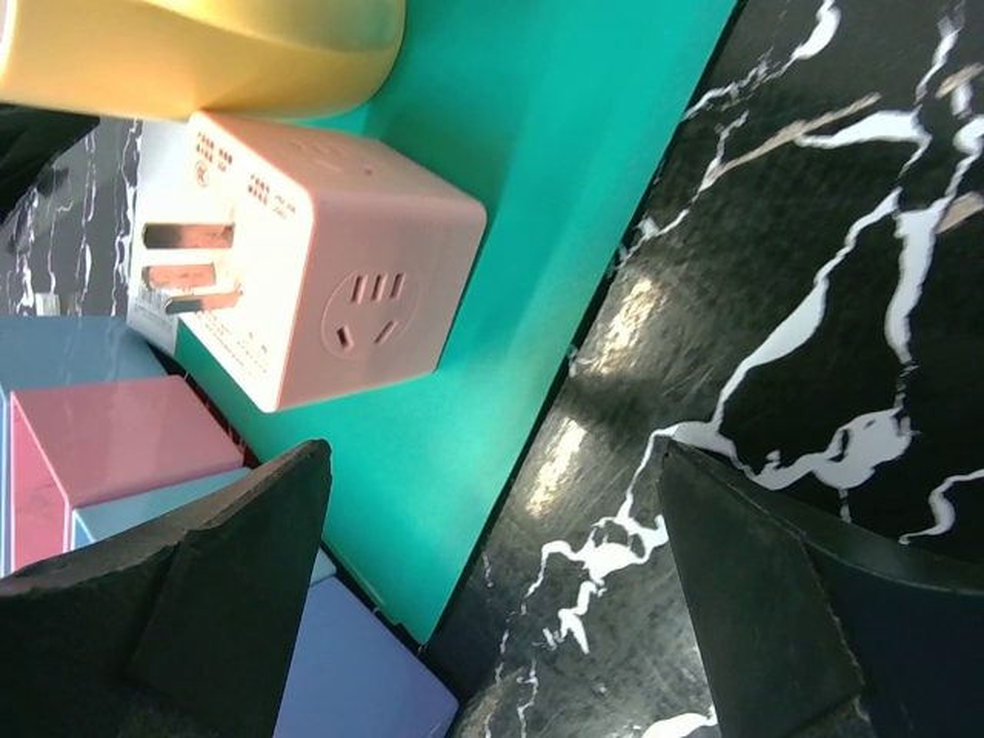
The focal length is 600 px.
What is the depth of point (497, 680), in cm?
20.1
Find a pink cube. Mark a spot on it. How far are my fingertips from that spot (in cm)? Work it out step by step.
Where the fingertips would meet: pixel (490, 454), depth ≈ 14.9 cm
Pink cube: pixel (89, 445), depth ≈ 24.5 cm
Forward = object depth − fingertip depth = 24.5 − 14.9 = 9.6 cm
Right of the fingertips ≈ -16.6 cm
Down from the fingertips ≈ 0.9 cm
Distance = √(forward² + right² + down²) = √(9.6² + (-16.6)² + 0.9²) = 19.2 cm
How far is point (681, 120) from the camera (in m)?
0.140
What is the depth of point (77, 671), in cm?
6.1
